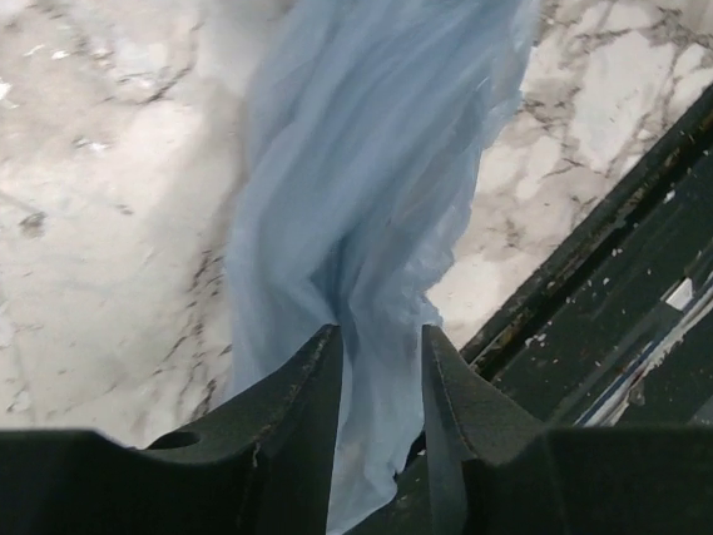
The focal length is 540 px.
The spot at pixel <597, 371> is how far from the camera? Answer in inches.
approximately 10.0 inches
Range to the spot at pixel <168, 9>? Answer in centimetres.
approximately 15.9 centimetres
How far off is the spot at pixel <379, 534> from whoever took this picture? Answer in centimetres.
approximately 24.6 centimetres
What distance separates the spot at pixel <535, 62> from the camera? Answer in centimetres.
approximately 19.5 centimetres
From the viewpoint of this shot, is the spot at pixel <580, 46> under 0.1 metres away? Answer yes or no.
no
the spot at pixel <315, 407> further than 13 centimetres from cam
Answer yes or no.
no
